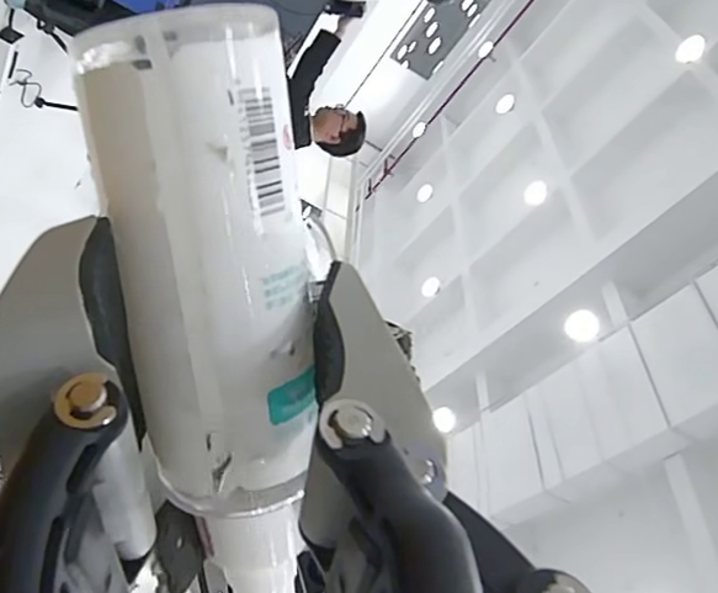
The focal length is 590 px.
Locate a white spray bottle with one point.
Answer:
(193, 167)

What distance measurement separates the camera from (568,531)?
6.65 m

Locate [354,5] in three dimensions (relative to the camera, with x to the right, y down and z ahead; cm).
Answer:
(-1.4, -114.7, 235.4)

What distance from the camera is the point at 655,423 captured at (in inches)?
255.77

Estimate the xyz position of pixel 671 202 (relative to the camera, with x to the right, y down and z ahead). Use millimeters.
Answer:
(3277, -1001, 7040)

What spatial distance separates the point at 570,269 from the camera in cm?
773.0

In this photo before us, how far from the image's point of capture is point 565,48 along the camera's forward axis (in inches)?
375.17

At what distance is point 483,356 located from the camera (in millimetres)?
8219

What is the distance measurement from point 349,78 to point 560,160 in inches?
164.24

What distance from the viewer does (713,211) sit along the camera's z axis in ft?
23.01

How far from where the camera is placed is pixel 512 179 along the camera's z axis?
9.36 meters

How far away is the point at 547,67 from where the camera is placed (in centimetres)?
966.6
